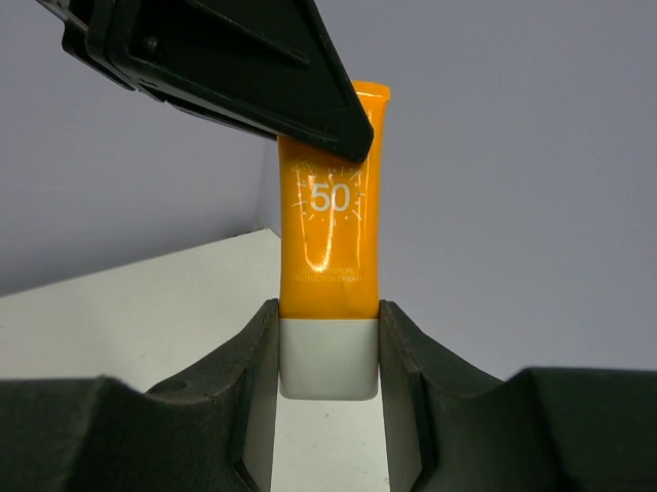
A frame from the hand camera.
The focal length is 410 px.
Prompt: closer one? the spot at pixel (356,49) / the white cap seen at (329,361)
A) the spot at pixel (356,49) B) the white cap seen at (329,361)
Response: B) the white cap seen at (329,361)

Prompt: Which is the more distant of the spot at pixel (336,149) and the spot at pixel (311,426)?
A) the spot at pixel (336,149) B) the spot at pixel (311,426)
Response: B) the spot at pixel (311,426)

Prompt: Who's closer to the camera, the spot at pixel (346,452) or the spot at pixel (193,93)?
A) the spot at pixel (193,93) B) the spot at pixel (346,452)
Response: A) the spot at pixel (193,93)

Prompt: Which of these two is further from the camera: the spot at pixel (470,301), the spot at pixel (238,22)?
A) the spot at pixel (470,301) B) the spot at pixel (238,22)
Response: A) the spot at pixel (470,301)

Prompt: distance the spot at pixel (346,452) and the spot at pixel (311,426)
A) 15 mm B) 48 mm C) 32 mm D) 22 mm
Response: B) 48 mm

